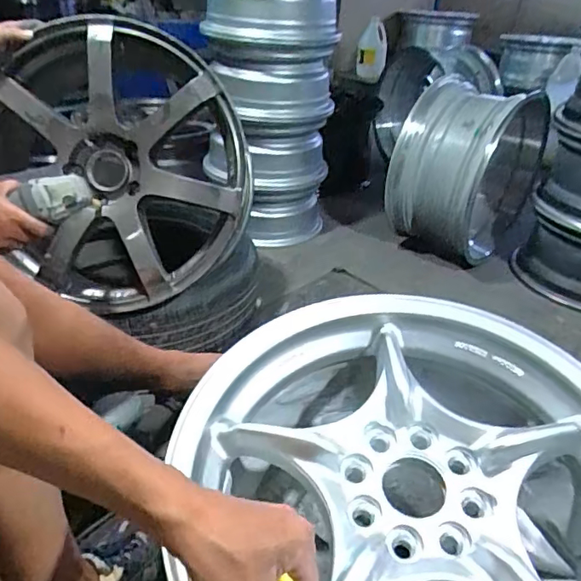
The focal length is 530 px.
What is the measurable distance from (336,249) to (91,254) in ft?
2.262

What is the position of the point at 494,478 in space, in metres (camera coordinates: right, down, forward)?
(0.170, 0.157, 0.444)

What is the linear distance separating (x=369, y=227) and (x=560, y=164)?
54.0 centimetres

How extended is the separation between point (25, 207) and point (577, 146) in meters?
1.195

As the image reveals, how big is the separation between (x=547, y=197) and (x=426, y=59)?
98.2 centimetres

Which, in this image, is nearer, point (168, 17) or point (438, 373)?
point (438, 373)

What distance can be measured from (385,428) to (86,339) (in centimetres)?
47.8

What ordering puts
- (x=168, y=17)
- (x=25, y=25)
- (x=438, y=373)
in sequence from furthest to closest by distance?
1. (x=168, y=17)
2. (x=25, y=25)
3. (x=438, y=373)

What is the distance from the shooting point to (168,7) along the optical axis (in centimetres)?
217.5

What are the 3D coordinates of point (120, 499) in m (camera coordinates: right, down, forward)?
(-0.099, 0.121, 0.309)

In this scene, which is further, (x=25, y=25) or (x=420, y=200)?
(x=420, y=200)

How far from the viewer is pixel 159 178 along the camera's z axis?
911 mm

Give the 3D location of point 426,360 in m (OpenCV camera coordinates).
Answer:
(0.148, 0.077, 0.582)

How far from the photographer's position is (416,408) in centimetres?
49.7

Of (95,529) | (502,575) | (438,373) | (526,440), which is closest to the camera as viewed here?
(502,575)

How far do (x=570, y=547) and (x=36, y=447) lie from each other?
18.31 inches

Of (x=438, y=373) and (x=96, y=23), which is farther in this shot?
(x=96, y=23)

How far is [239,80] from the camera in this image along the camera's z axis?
1277 millimetres

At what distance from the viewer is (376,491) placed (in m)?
0.448

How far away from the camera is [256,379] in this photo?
1.713 ft

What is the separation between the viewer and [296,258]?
1442 mm

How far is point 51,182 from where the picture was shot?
0.763 m

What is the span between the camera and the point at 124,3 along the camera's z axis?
89.74 inches
